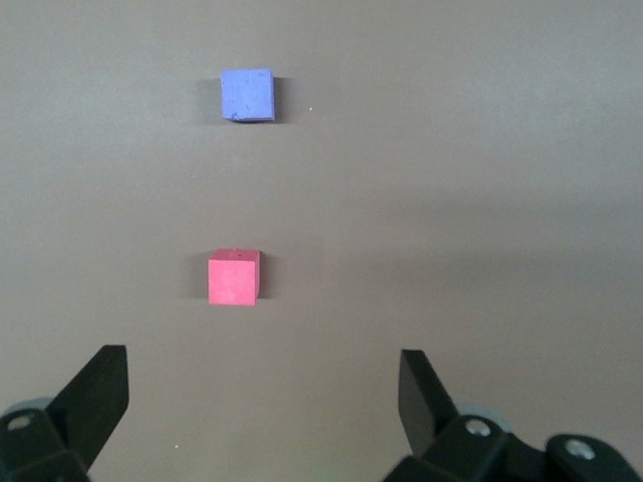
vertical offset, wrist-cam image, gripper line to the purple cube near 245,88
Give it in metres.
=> Up by 0.164m.
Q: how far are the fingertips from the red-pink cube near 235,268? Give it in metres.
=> 0.430m.
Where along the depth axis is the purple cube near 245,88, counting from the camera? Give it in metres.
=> 0.562m.
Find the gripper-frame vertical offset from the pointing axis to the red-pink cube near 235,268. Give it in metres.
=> Down by 0.060m.
